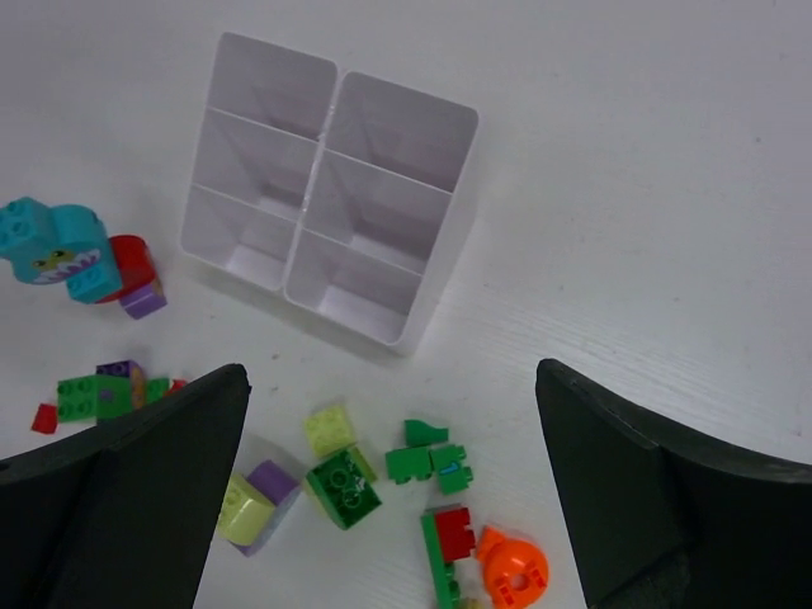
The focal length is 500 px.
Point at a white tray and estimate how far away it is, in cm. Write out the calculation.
Position in the image: (325, 199)
Endpoints: (198, 151), (464, 240)
Span in the image = sqrt((464 - 198)^2 + (240 - 151)^2) = 280 px
Physical span: about 20.7 cm
Distance = focal length * physical span / span in the image = 500 * 20.7 / 280 = 37.0 cm
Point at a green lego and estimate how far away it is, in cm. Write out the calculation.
Position in the image: (421, 434)
Endpoints: (405, 433), (448, 433)
Span in the image = 448 - 405 = 43 px
Physical span: about 3.2 cm
Distance = focal length * physical span / span in the image = 500 * 3.2 / 43 = 37.2 cm
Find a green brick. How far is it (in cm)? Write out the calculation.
Position in the image: (339, 482)
Endpoints: (326, 459), (366, 514)
Span in the image = sqrt((366 - 326)^2 + (514 - 459)^2) = 68 px
Physical span: about 4.8 cm
Distance = focal length * physical span / span in the image = 500 * 4.8 / 68 = 35.3 cm
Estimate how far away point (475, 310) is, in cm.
40.7
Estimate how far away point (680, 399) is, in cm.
37.1
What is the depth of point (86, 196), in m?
0.483
